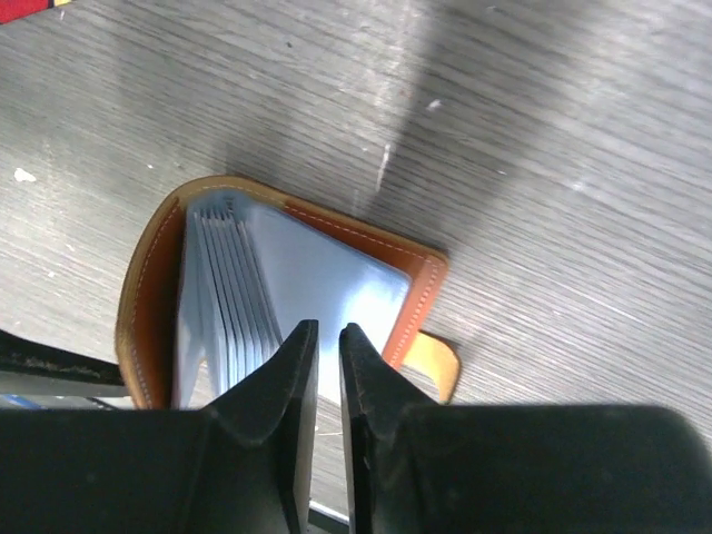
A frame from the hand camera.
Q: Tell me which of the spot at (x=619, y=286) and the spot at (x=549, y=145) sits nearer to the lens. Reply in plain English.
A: The spot at (x=549, y=145), it seems.
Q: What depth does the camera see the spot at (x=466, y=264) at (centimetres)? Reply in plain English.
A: Approximately 15.8 cm.
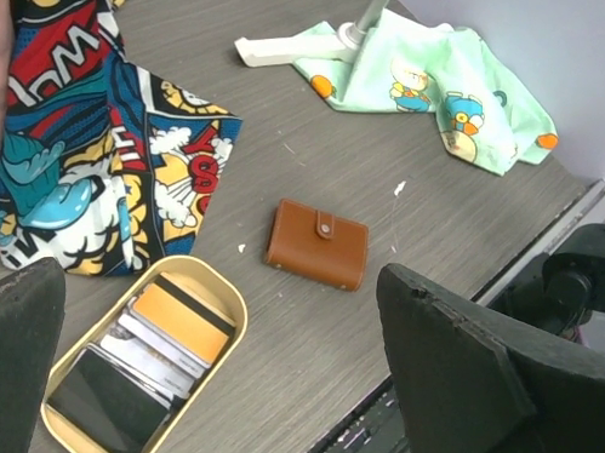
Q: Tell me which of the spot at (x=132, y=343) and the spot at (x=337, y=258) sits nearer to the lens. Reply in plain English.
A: The spot at (x=132, y=343), it seems.
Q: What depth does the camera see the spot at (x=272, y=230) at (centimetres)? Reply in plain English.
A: Approximately 55.0 cm.
